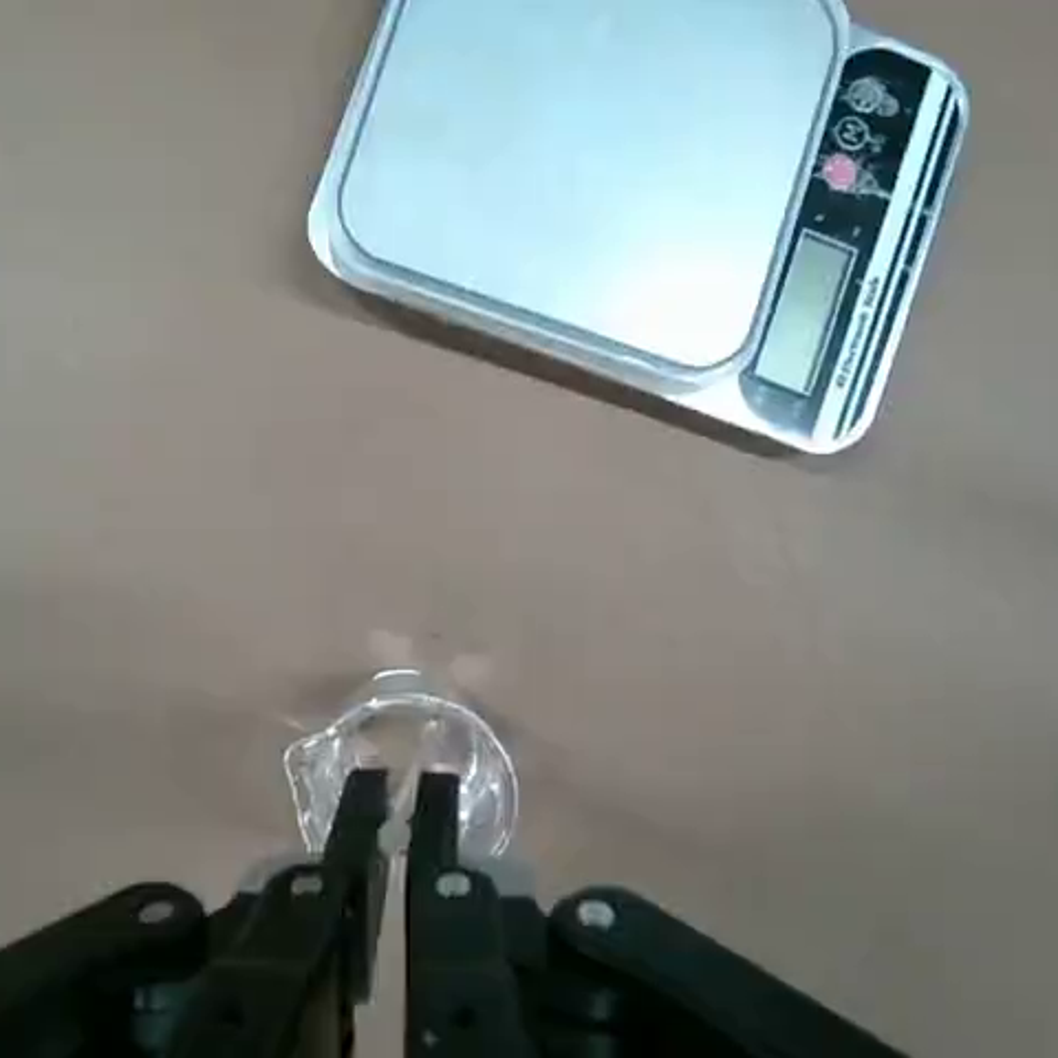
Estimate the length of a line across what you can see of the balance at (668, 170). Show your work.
True size: about 19.9 cm
Opposite edges: (366, 59), (922, 264)
Apparent size = sqrt((922 - 366)^2 + (264 - 59)^2) = 593 px
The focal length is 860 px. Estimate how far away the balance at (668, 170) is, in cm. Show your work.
Distance = focal length * true size / apparent size = 860 * 19.9 / 593 = 28.9 cm
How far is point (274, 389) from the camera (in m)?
0.296
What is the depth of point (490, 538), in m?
0.300
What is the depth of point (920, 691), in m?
0.310
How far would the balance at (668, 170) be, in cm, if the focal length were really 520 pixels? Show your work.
Distance = focal length * true size / apparent size = 520 * 19.9 / 593 = 17.5 cm
